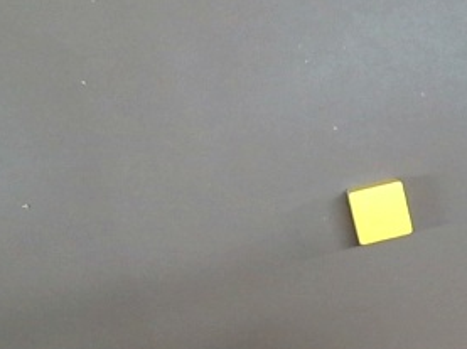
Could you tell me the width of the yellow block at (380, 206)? About 5.1 cm.
